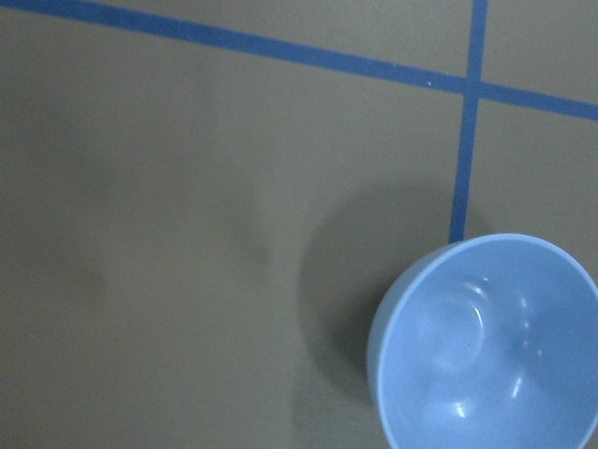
Operator: 50 centimeters — is the spot at (275, 380) closer than that to the camera?
Robot: Yes
Operator: Distance from the spot at (106, 259) to the spot at (70, 147)?
Robot: Around 6 centimeters, point to point.
Operator: What's the distance between the spot at (275, 380) and the spot at (384, 269)?
Robot: It comes to 9 centimeters.
Operator: Say the depth of the spot at (106, 259).
Robot: Estimated at 23 centimeters.
Operator: How far does the spot at (164, 309) lie from the point of view of this shot?
Robot: Depth: 23 centimeters.
Operator: Which sits closer to the camera, the spot at (384, 269) or the spot at (70, 147), in this frame?
Robot: The spot at (70, 147) is closer to the camera.
Operator: Please report the distance between the lens and the spot at (413, 96).
Robot: Its depth is about 26 centimeters.
